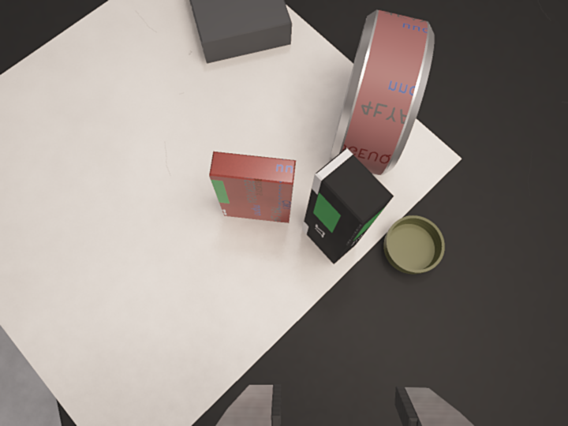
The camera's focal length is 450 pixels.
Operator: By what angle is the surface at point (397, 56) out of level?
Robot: 6°
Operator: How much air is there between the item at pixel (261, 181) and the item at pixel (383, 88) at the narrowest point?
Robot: 3 cm
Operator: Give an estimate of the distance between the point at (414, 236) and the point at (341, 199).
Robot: 11 cm
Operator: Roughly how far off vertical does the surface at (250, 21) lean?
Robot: 90°
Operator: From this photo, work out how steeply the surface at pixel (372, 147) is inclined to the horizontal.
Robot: 70°
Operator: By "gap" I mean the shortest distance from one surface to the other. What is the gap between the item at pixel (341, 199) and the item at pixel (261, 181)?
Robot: 1 cm
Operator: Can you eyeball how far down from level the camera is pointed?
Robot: 73°
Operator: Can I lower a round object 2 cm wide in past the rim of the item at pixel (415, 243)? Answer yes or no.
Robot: yes
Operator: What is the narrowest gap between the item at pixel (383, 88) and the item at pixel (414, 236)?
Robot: 3 cm
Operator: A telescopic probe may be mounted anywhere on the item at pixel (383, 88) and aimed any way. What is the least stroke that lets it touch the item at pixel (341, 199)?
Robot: 2 cm
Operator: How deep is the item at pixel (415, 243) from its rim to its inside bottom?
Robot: 1 cm
